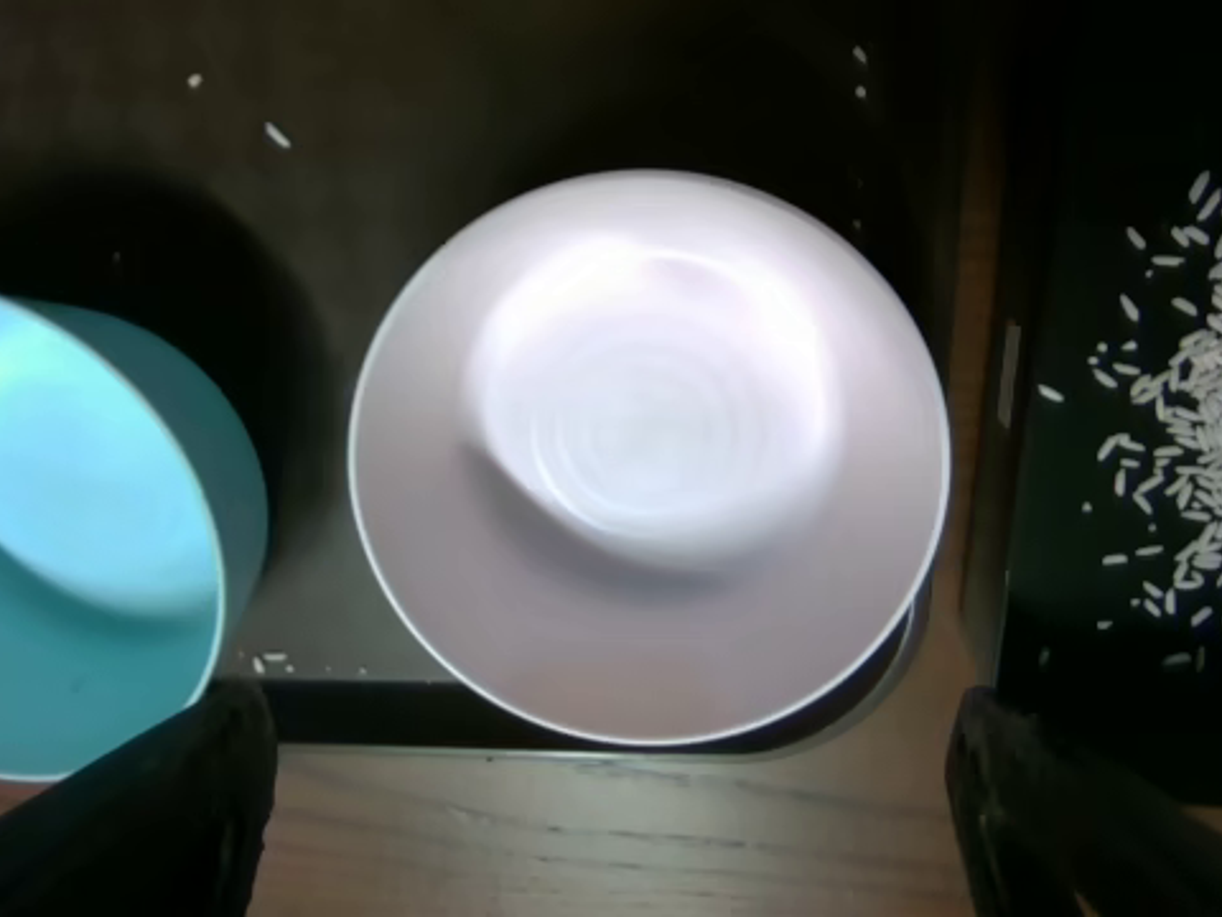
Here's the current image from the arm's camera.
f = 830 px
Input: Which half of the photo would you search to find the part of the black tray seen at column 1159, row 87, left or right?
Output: right
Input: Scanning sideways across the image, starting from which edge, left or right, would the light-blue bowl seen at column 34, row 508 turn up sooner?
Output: left
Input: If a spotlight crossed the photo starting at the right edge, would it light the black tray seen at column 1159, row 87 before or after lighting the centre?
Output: before
